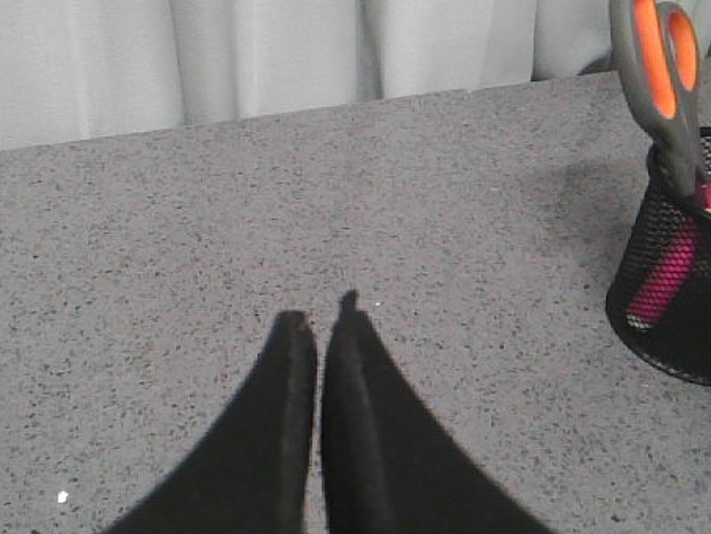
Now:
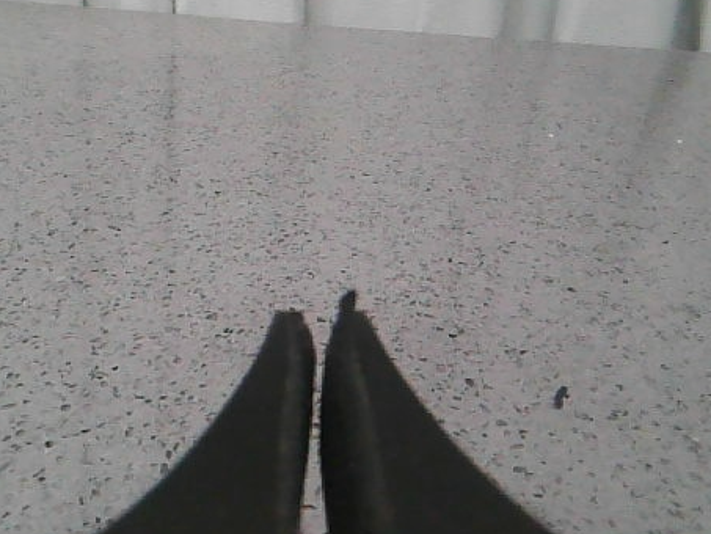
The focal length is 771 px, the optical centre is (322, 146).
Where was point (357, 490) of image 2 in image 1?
on the gripper
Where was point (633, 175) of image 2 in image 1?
hidden
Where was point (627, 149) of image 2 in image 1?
hidden
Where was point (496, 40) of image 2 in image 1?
[178, 134]
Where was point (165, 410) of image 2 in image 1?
out of view
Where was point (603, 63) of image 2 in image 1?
[294, 155]
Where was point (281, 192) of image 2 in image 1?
out of view
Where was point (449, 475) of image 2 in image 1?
on the gripper
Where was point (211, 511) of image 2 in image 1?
on the gripper
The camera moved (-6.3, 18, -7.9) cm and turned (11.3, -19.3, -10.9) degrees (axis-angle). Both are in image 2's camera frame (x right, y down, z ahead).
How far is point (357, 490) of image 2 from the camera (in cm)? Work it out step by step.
In image 1: it moves with the camera, so can't triangulate
Estimated depth ≈ 7.3 cm
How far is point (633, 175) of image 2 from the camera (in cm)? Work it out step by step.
In image 1: hidden, so can't triangulate
Estimated depth ≈ 39.0 cm
